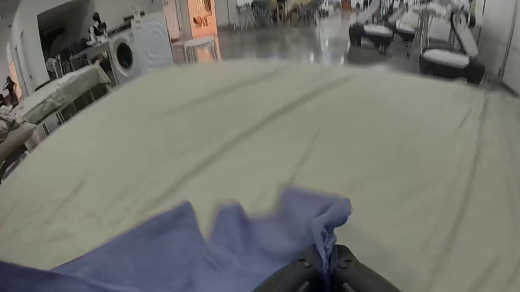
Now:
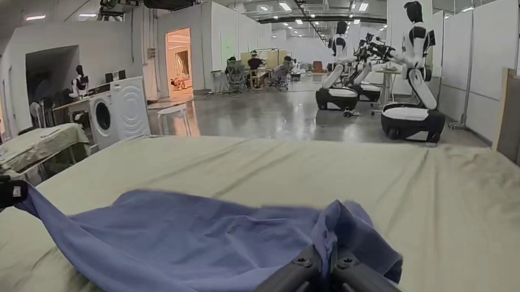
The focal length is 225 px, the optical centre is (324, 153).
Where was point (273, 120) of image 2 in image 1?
[301, 56]
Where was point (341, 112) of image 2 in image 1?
[374, 50]
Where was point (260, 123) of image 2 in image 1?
[288, 57]
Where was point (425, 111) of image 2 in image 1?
[466, 58]
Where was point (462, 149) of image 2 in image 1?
[514, 100]
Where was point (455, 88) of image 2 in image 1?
[496, 40]
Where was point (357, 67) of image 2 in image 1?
[392, 6]
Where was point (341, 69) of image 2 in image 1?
[377, 5]
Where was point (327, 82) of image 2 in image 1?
[362, 17]
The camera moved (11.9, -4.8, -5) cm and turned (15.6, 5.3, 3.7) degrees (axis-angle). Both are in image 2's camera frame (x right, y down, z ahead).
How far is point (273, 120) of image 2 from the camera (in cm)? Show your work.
Same point in image 1: (301, 56)
Lens distortion: too large to triangulate
Depth by eye ≈ 344.1 cm
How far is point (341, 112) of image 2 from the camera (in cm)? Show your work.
Same point in image 1: (374, 50)
Lens distortion: too large to triangulate
Depth by eye ≈ 377.0 cm
